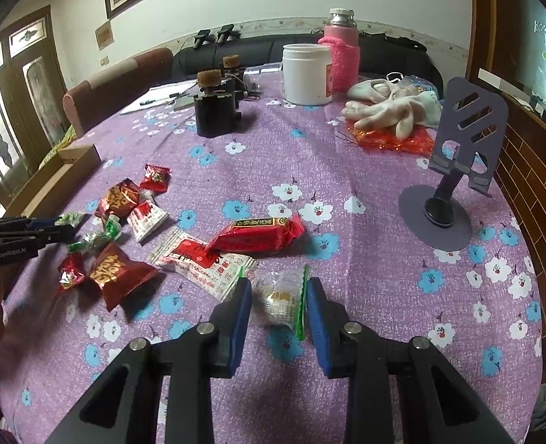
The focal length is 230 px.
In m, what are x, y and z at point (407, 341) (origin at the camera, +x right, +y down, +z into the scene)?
(0.083, 0.074, 0.109)

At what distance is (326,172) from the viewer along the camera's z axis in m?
0.200

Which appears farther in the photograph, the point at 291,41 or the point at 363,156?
the point at 291,41

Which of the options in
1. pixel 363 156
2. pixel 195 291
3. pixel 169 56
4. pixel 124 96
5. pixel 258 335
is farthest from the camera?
pixel 169 56

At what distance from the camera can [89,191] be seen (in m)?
0.256

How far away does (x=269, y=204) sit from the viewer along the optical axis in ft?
0.650

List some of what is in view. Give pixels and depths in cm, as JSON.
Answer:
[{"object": "purple phone stand", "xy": [459, 152], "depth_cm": 12.5}, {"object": "pink flask", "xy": [342, 48], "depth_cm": 31.9}]

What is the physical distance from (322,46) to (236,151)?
0.256 meters

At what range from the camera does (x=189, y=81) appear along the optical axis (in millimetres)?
585

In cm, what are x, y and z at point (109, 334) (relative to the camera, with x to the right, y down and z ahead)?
(-12.4, 8.4, 12.4)

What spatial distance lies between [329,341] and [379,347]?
1.8 centimetres

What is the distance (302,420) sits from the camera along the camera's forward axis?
3.44 inches

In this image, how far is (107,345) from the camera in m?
0.117

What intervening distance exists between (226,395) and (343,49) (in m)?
0.498

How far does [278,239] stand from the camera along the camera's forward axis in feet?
0.507

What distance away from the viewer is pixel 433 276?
0.448ft

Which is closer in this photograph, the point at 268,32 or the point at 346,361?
the point at 346,361

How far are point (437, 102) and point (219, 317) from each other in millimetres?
388
